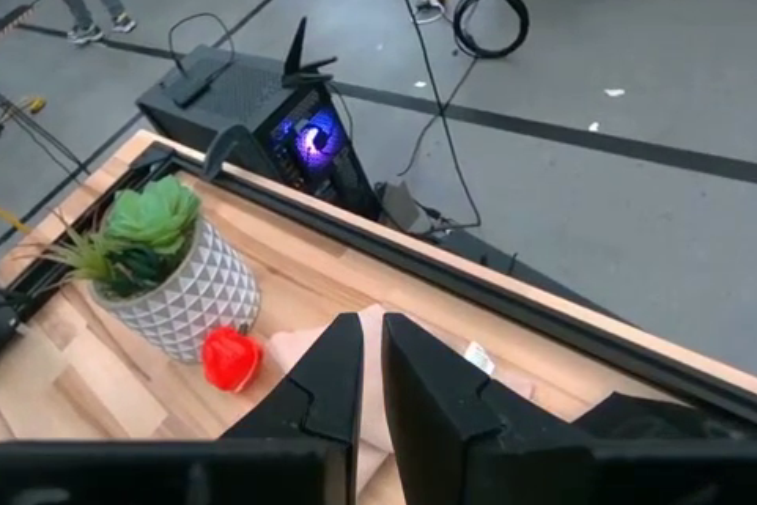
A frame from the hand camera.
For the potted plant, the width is 12.2cm.
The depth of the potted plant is 46.2cm.
